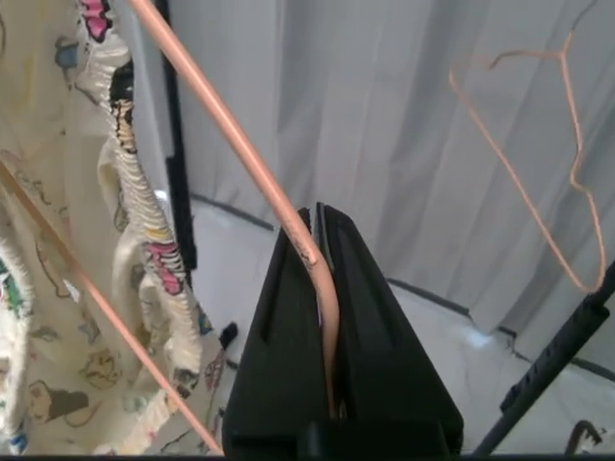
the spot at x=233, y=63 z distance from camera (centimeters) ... 141.4
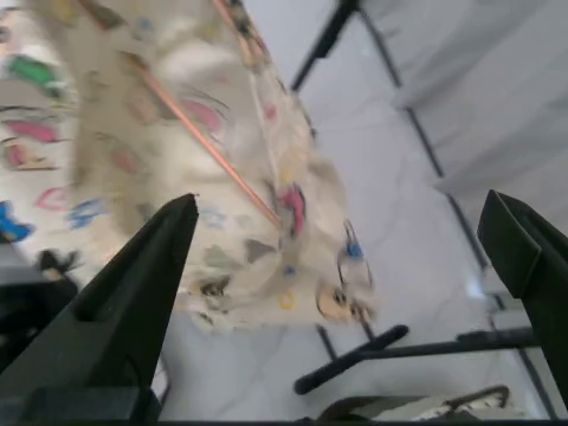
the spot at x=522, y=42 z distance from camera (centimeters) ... 114.4
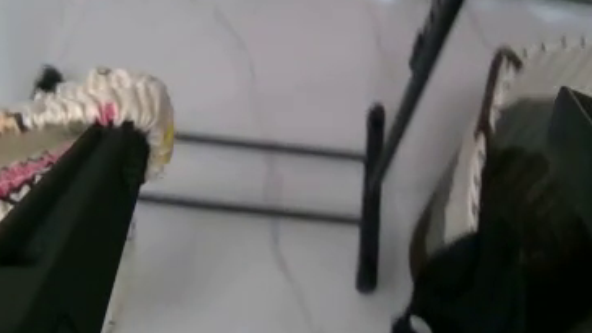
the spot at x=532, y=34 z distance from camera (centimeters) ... 130.4
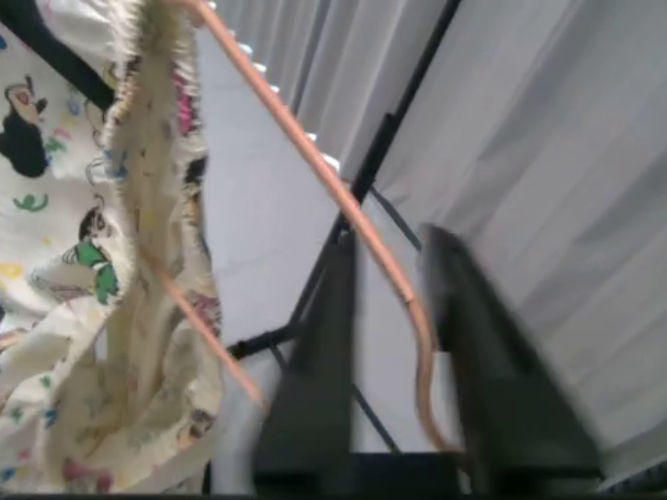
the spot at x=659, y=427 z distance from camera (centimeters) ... 113.1
